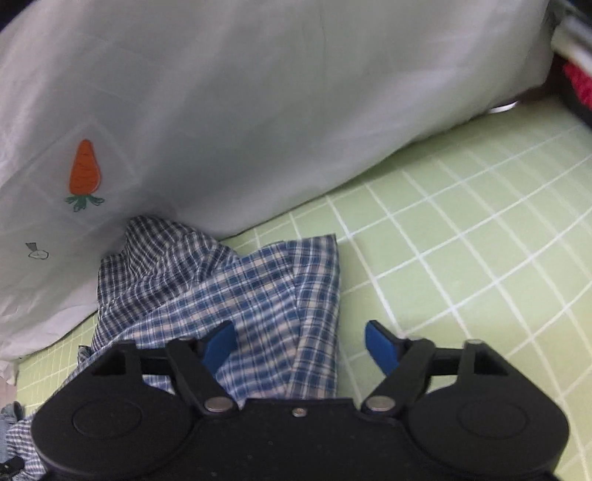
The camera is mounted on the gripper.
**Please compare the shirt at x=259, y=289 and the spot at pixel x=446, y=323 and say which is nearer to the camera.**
Closer: the spot at pixel x=446, y=323

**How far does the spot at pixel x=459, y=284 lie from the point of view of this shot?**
It's about 19.1 cm away.

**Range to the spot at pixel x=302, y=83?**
Close to 14.6 cm.

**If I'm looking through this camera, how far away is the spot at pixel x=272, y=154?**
Roughly 19.6 cm from the viewpoint.

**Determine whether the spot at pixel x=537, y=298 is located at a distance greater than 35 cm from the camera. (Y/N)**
N.

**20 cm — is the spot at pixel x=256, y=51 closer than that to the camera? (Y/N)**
Y.

